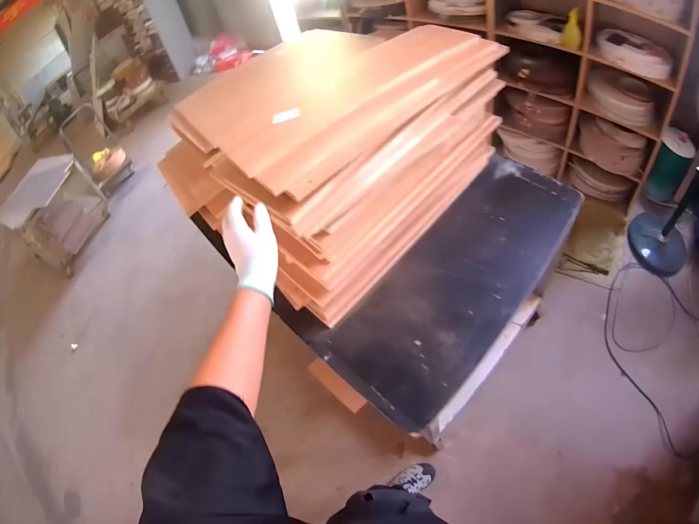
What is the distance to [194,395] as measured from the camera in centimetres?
35.1

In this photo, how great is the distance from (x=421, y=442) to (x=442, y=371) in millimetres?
721

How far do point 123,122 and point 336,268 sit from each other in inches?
151.51

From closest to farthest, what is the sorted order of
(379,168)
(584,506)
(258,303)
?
(258,303) < (379,168) < (584,506)

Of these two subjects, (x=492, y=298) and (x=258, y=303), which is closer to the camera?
(x=258, y=303)

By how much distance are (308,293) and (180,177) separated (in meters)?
0.604

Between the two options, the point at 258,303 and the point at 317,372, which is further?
the point at 317,372

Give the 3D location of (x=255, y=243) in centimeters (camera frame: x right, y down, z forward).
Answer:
(-14.4, -2.7, 53.0)

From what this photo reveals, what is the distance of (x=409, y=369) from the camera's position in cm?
79.9

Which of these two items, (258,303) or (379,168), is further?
(379,168)

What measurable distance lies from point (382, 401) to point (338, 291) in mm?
283

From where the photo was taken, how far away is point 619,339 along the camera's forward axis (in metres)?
1.363

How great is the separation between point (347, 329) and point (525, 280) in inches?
19.08

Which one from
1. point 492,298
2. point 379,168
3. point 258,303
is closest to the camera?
point 258,303

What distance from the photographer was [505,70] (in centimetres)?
136.7

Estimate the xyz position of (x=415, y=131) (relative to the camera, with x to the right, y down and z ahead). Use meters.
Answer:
(0.151, -0.298, 0.766)

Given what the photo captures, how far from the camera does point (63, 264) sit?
2.009 meters

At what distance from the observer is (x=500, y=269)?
89.2 centimetres

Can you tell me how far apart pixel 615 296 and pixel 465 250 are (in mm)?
1193

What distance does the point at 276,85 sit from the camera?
35.88 inches

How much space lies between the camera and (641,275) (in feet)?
4.673

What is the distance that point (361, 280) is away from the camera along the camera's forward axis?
2.913 ft

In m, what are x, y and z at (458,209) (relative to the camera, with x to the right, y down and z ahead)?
(0.330, -0.158, 1.028)
